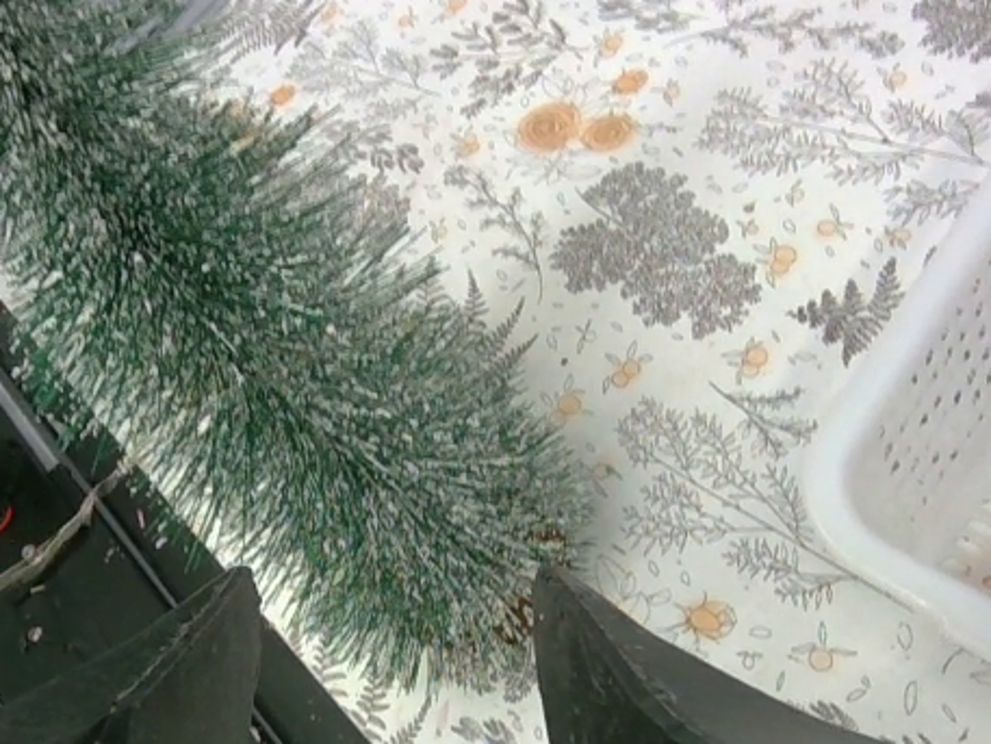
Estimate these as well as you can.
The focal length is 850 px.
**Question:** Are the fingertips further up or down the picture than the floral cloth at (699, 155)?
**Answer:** Down

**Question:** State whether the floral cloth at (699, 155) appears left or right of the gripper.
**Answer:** Right

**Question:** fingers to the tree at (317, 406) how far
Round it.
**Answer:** Roughly 13 centimetres

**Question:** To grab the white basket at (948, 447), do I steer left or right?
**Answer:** Right

